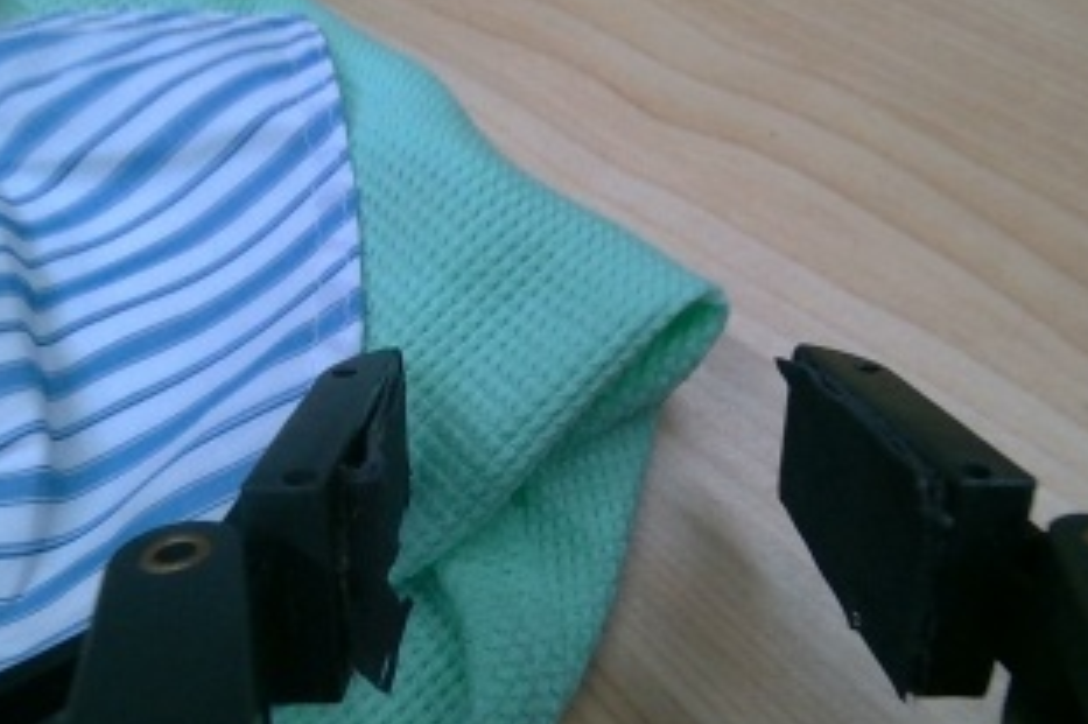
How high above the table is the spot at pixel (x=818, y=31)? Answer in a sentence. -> It's 0 mm up.
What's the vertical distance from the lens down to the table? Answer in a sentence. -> The camera is at 121 mm.
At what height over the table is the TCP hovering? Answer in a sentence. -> The drop is 17 mm.
